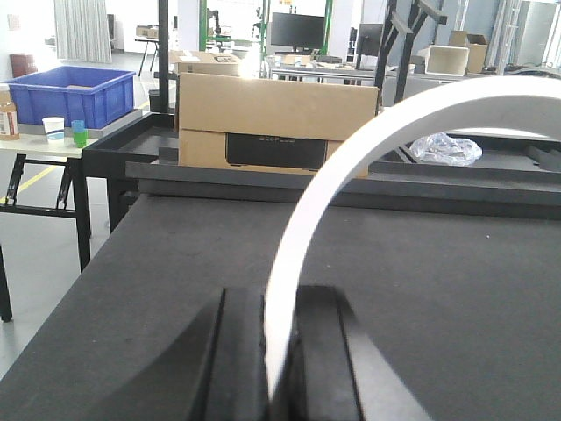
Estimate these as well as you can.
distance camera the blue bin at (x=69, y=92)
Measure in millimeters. 1506
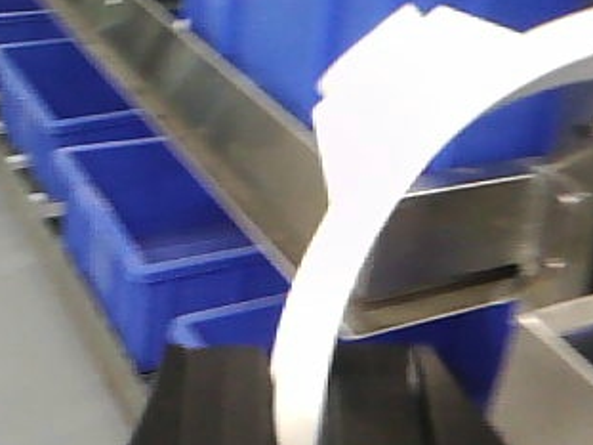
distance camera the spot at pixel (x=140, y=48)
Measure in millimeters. 800
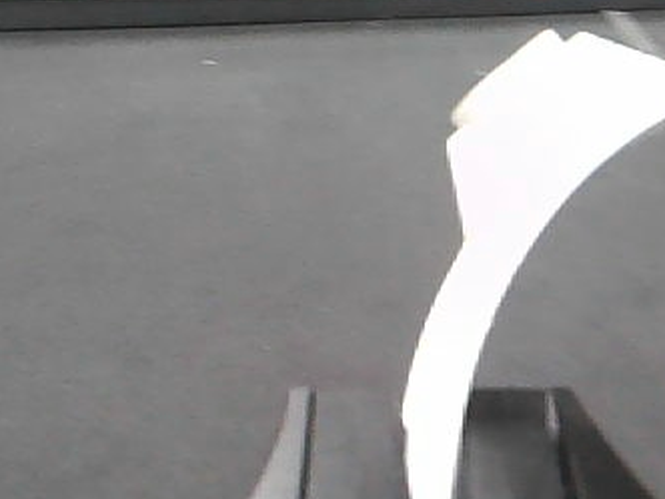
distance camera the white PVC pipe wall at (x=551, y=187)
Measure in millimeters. 121
